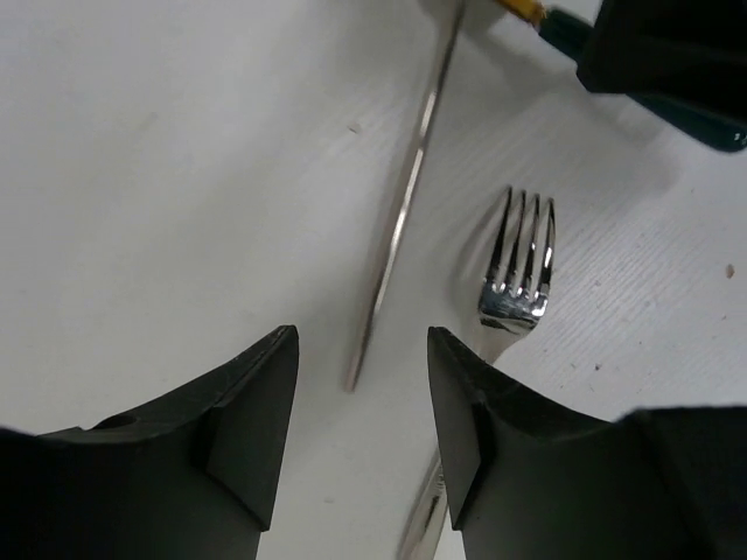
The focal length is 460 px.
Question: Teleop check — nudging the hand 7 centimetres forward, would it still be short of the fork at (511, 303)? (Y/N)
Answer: N

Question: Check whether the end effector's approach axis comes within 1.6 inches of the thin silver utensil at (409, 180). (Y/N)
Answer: Y

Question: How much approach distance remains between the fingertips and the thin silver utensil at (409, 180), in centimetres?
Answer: 7 centimetres

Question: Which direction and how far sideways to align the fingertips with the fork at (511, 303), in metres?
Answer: 0.06 metres to the right

